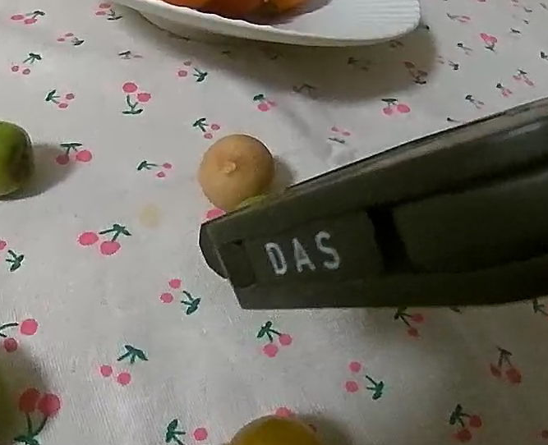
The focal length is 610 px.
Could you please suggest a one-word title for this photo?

Fruit

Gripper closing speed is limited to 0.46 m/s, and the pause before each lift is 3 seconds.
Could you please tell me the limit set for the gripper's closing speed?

0.46 m/s

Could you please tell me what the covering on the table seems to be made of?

Printed fabric or vinyl

What's the distance to the cherry-print tablecloth seen at (96, 272) from the camera position? Roughly is fine.

193 mm

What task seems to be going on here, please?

The gripper seems to be reaching for one of the round items on the table, perhaps to pick it up.

